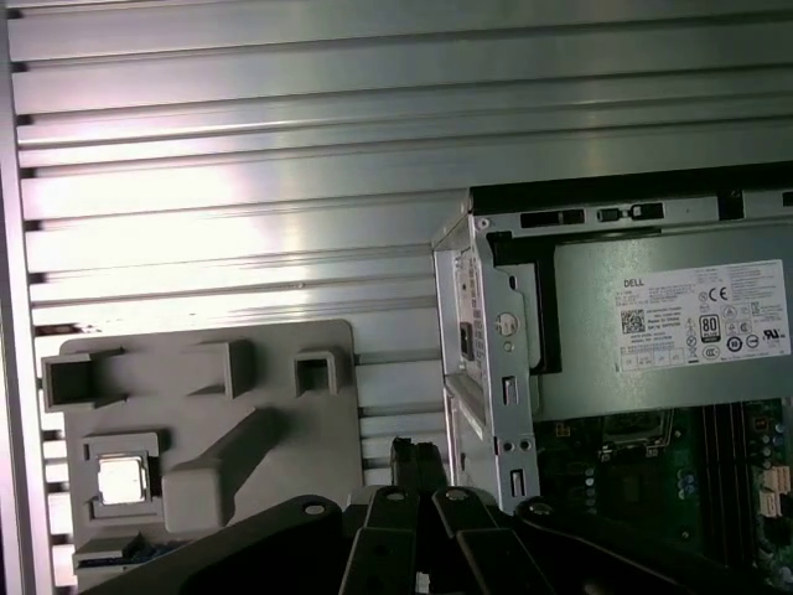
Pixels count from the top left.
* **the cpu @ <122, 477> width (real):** 3.4cm
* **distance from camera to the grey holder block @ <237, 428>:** 30.9cm
